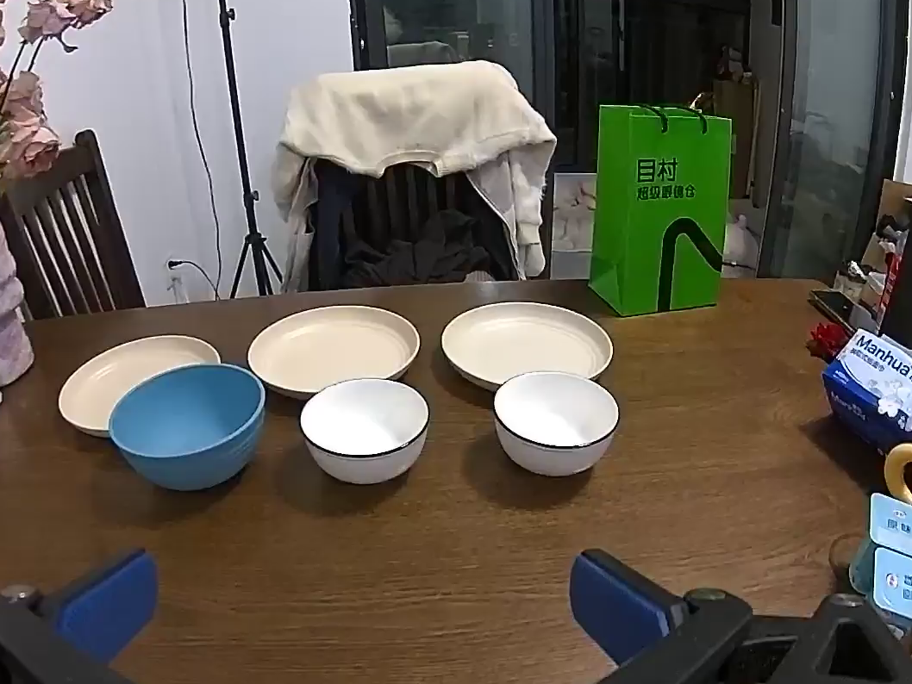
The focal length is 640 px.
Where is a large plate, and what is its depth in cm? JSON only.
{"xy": [496, 343], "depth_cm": 76.7}
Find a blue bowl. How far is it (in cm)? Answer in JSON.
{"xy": [185, 428], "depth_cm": 64.4}
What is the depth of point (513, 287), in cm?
91.6
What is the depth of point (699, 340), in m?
0.759
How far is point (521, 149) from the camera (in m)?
1.488
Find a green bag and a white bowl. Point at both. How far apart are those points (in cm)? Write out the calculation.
Green bag: pixel (665, 160), depth ~ 71.6 cm
White bowl: pixel (363, 428), depth ~ 62.0 cm
Difference across the image ~ 51.0 cm
Depth difference = 71.6 - 62.0 = 9.6 cm
Total distance = sqrt(difference across the image**2 + depth difference**2) = sqrt(51.0**2 + 9.6**2) = 51.9 cm
